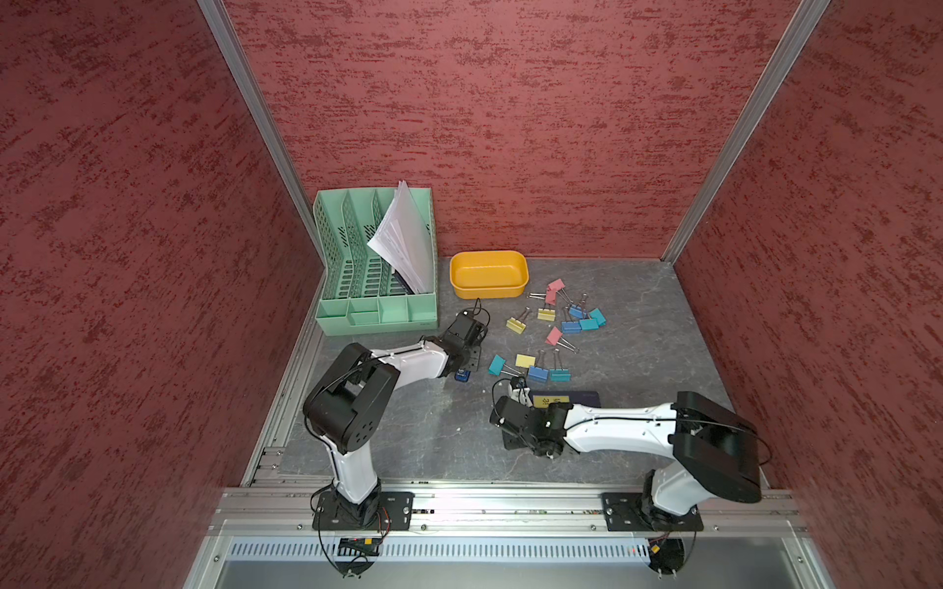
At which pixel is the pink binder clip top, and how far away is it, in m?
(558, 284), 1.138 m
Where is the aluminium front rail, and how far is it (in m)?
(563, 511), 0.767 m
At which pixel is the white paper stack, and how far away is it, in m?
(402, 234), 0.952 m
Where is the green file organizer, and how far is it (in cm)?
(363, 292), 113.2 cm
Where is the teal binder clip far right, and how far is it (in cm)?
(597, 314), 105.9 cm
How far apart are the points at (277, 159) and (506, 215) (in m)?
0.657
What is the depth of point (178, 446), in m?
0.656
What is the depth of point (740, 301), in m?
0.930
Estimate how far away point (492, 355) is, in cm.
99.0
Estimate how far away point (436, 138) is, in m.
0.932
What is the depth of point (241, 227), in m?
0.827
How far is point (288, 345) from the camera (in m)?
1.037
